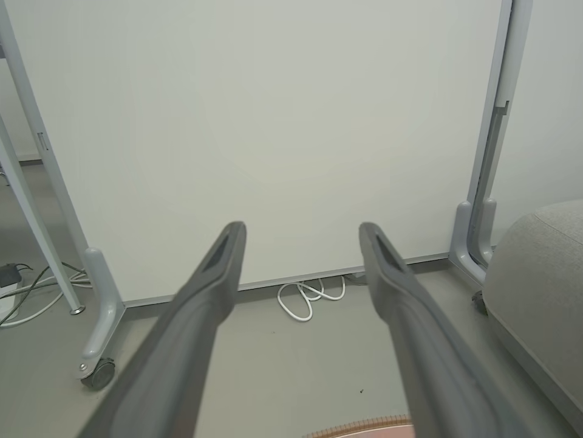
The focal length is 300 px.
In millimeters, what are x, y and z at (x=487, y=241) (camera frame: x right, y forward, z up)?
(589, 844, -69)

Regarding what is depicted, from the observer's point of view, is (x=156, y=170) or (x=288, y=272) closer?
(x=156, y=170)

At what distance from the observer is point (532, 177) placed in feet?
2.547

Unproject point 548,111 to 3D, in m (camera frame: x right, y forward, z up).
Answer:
(0.659, 0.690, 0.277)

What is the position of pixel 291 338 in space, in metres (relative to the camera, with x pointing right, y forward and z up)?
(0.003, 0.735, -0.293)

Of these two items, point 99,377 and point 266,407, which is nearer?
point 266,407

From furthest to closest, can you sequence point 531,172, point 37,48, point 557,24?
point 531,172 → point 557,24 → point 37,48

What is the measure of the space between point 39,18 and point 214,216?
48.0cm

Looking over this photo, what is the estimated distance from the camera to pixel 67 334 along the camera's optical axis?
814 millimetres

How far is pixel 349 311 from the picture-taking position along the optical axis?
79.3 cm

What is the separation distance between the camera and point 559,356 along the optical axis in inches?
16.95

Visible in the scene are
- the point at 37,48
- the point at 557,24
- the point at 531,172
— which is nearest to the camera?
the point at 37,48

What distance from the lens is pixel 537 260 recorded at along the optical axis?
47.3 cm

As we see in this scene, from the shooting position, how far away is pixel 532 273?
48.0 cm

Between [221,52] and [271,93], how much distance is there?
12.1cm

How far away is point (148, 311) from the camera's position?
86.2cm

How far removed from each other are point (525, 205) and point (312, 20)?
778 millimetres

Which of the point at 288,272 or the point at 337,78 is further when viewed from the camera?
the point at 288,272

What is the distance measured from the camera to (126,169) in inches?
25.44

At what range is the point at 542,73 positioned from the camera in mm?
646

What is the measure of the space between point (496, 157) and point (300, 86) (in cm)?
54.8

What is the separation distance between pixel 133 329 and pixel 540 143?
1.193 metres

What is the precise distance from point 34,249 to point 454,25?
1698 millimetres
